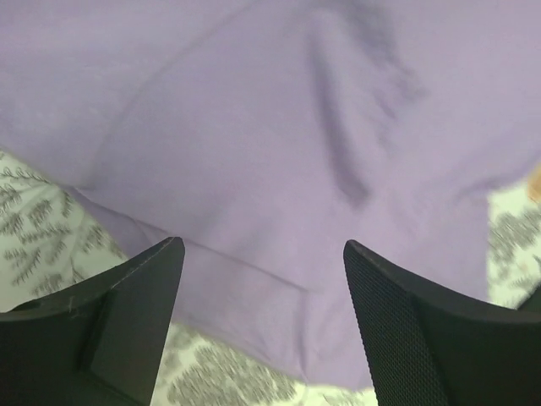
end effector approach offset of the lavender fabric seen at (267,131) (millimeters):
97
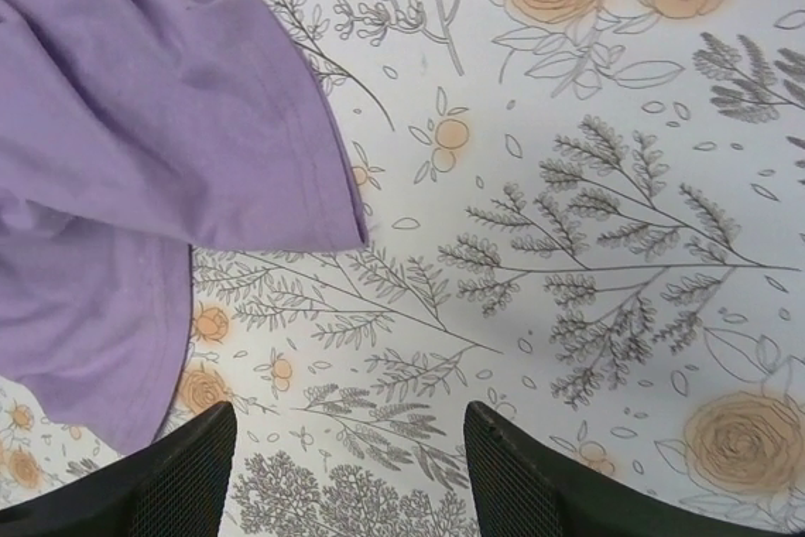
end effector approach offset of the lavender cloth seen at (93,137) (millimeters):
178
